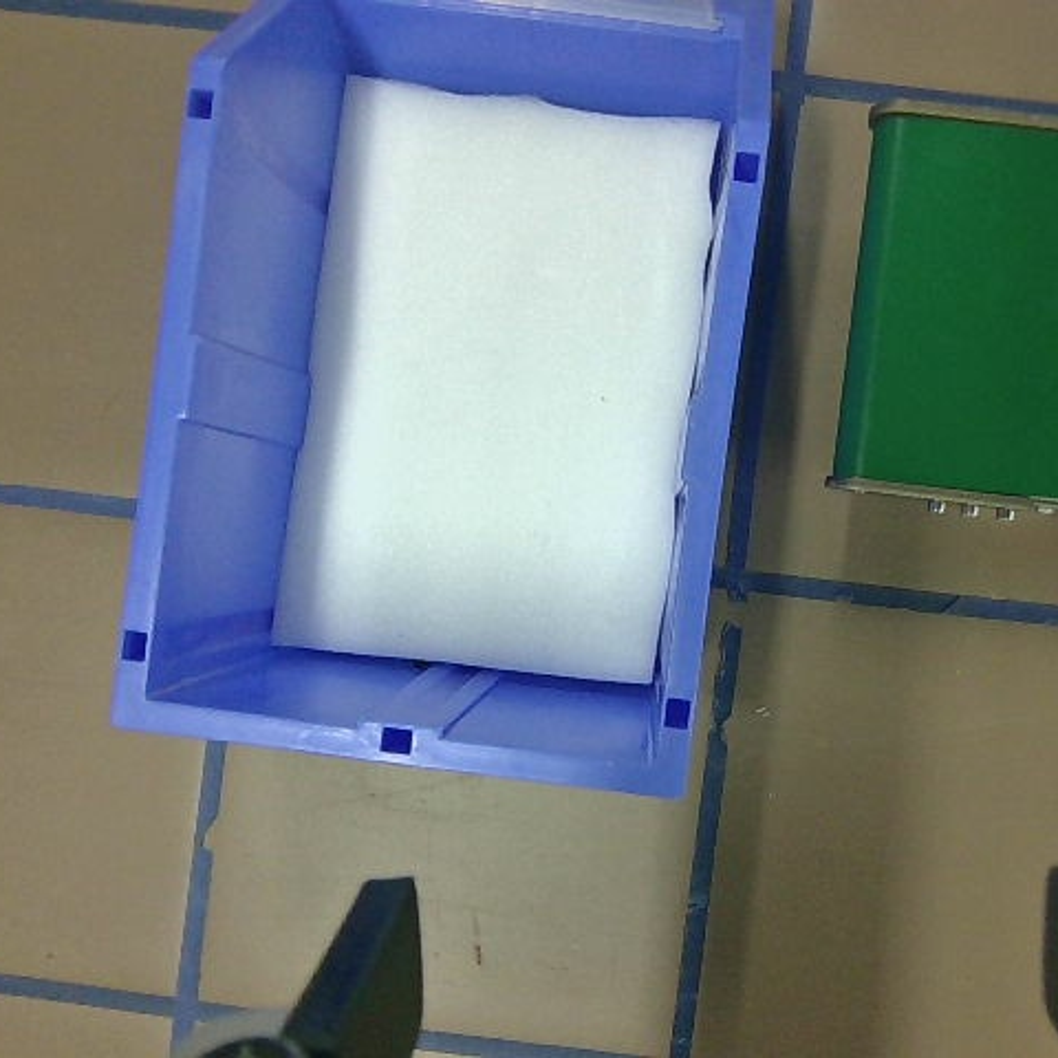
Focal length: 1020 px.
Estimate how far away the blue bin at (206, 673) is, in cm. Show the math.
Actual size ≈ 20.0 cm
Edges: (162, 331), (733, 400)
Size in pixels = √((733 − 162)² + (400 − 331)²) = 575 px
Distance = focal length × actual size ÷ size in pixels = 1020 × 20.0 ÷ 575 = 35.5 cm
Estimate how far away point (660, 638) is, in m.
0.459
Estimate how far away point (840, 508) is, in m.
0.485
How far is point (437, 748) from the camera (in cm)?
35.1
